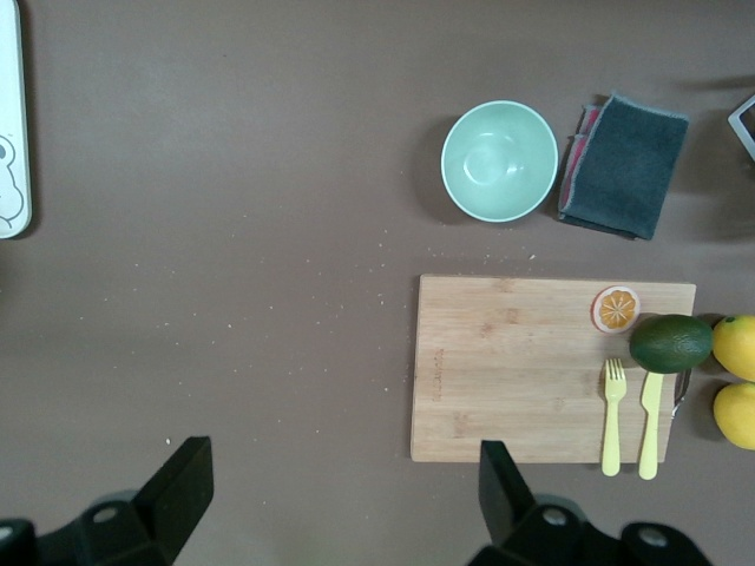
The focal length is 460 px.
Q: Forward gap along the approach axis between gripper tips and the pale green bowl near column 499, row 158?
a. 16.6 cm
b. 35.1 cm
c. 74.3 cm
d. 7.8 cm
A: b
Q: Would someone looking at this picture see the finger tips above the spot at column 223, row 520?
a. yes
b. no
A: a
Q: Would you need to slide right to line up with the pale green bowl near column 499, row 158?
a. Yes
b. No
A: a
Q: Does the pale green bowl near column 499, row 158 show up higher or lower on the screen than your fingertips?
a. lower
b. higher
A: b
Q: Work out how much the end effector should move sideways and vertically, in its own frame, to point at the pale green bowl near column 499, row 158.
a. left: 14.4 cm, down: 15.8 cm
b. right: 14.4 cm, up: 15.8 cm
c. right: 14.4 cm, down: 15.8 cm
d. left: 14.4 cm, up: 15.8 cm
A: b
